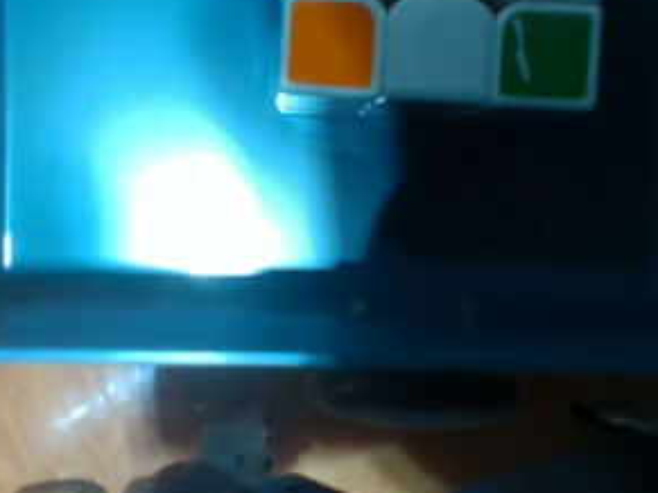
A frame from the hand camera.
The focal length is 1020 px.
Camera-to-point at 451,390 range in centimeters? Just the number.
20.1

Where along the depth axis is the point at 21,184, counting from the camera in centimeters? Just the number.
23.5

How far off is the point at 451,390 from the point at 21,184 in centimeters? Just the number.
11.0

What is the distance between the camera and the point at 645,107 in centimeters? Just the number.
23.9

Please tell me the depth of the point at 313,170 as seen from the camera. Give it in centimeters. Just the number.
23.8

what is distance of the point at 136,351 to the camera
Give it in centimeters. Just the number.
16.8

depth from camera for the point at 629,340
Give it in centimeters. Just the number.
19.3

